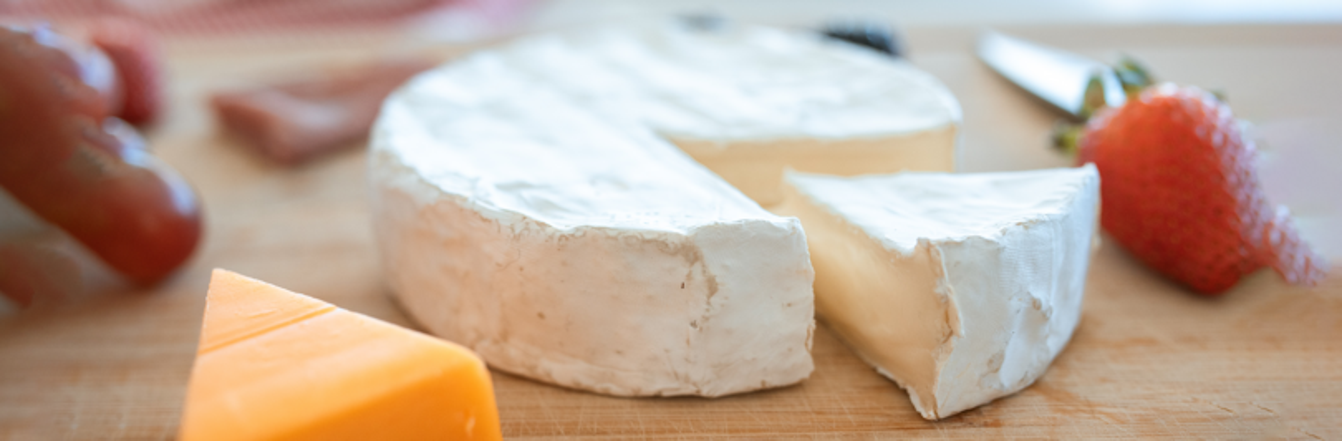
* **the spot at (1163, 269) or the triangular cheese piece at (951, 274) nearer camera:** triangular cheese piece at (951, 274)
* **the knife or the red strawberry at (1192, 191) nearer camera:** red strawberry
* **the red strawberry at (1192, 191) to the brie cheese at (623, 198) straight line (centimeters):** 11.1
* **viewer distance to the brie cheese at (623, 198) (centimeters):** 19.9
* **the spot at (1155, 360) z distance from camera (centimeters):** 20.2
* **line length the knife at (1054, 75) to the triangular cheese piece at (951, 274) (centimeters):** 16.5
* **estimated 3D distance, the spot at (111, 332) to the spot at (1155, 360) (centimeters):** 20.0
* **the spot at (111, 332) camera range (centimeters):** 21.9
